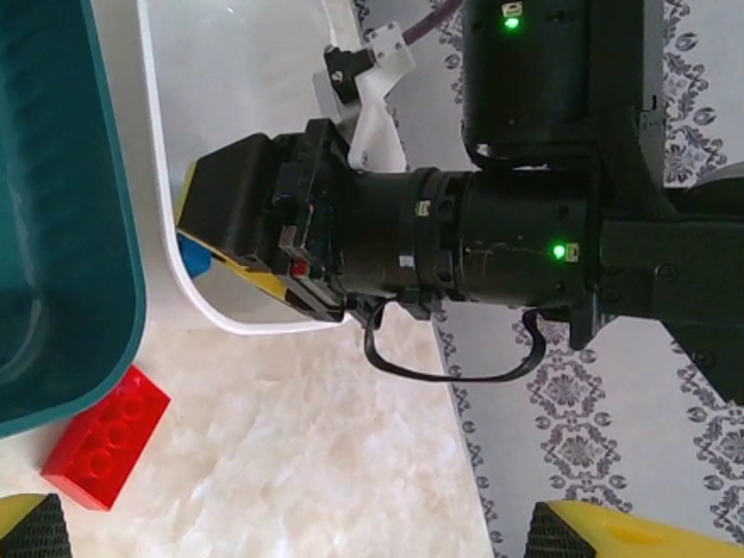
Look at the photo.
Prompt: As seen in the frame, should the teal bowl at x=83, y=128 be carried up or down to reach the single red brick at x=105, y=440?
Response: down

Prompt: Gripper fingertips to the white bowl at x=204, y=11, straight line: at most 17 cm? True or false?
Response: false

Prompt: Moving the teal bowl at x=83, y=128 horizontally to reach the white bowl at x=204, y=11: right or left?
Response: right

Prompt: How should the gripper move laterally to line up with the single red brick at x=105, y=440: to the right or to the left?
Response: left

